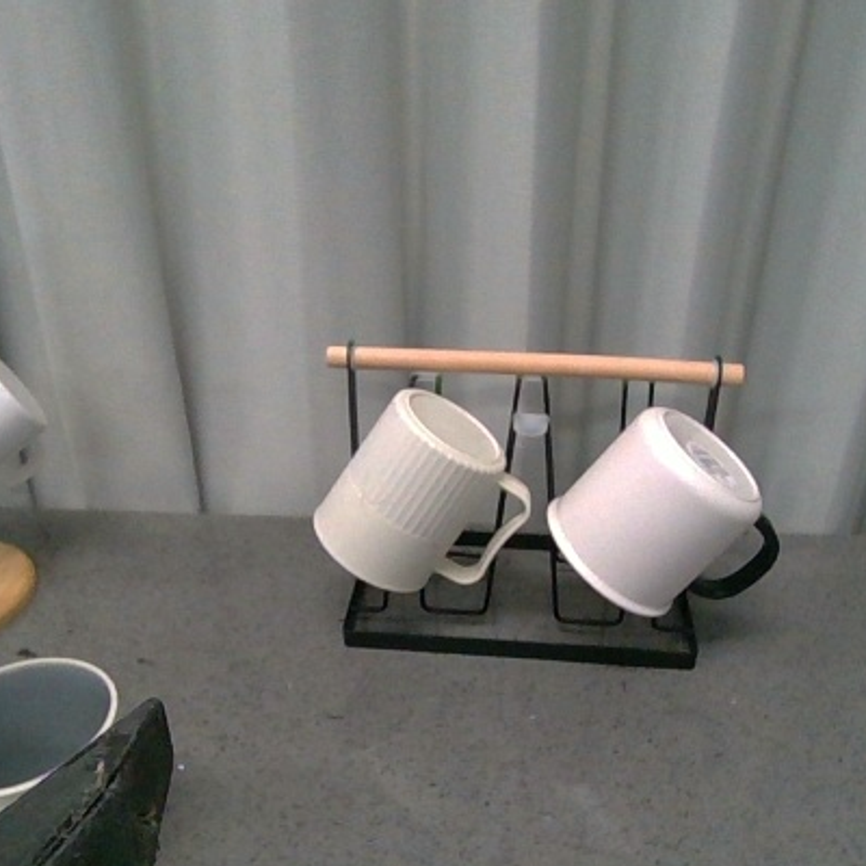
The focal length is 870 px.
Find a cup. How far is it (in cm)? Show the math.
Position in the image: (418, 477)
Opposite edges: (368, 580), (484, 426)
Apparent size = √((484 − 368)² + (580 − 426)²) = 193 px
Actual size ≈ 11.3 cm
Depth = focal length × actual size ÷ apparent size = 870 × 11.3 ÷ 193 = 50.9 cm
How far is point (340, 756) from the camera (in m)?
0.475
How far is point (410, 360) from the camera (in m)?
0.516
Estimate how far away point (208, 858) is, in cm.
41.6
